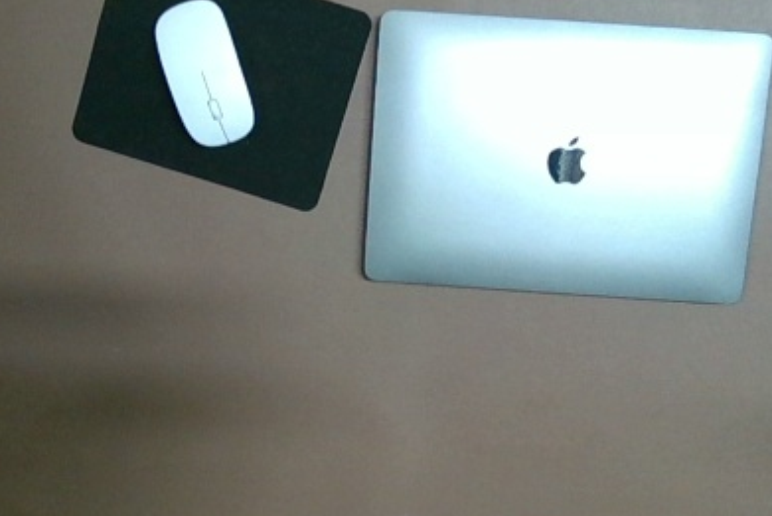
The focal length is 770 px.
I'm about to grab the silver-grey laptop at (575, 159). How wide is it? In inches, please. Approx. 8.2 in.
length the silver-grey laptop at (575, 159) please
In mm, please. Approx. 302 mm.
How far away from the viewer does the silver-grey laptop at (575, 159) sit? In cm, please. Approx. 59.8 cm.
